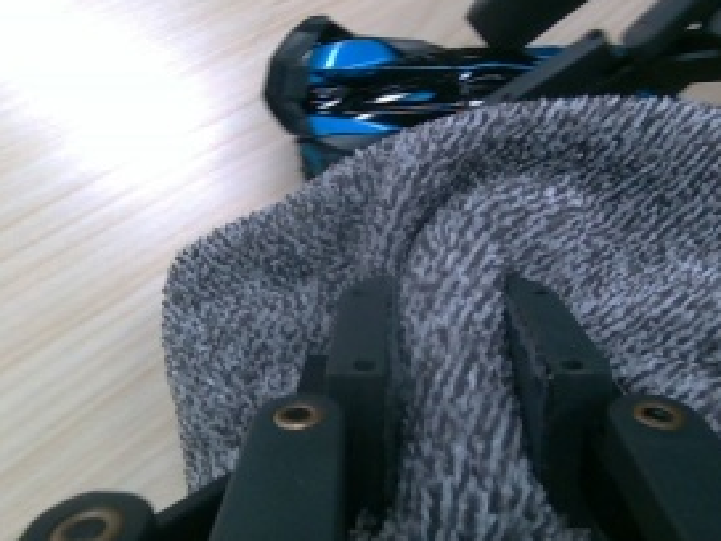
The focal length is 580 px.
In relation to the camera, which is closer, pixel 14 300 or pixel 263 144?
pixel 14 300

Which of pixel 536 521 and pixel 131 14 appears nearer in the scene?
pixel 536 521

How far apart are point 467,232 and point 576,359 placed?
0.029m

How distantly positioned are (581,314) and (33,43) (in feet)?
0.905

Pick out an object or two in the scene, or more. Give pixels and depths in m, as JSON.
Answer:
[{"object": "grey cloth", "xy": [624, 221], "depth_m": 0.093}, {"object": "blue toy car", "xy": [385, 83], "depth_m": 0.192}]

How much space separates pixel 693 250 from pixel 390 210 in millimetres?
49

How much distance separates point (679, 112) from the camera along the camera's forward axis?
0.300ft

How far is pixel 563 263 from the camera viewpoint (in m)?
0.092

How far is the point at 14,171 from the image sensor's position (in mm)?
214

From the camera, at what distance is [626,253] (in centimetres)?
9.2

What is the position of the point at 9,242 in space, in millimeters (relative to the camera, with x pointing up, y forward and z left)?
(9, 193, 114)

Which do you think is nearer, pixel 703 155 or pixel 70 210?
pixel 703 155

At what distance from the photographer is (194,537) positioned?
0.216 feet

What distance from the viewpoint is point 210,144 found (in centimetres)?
22.1

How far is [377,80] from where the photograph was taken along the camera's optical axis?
193mm

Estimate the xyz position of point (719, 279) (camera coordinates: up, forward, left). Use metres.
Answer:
(-0.001, 0.087, -0.056)

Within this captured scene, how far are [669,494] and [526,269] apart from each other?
0.044m

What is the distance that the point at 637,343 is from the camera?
8.4 centimetres
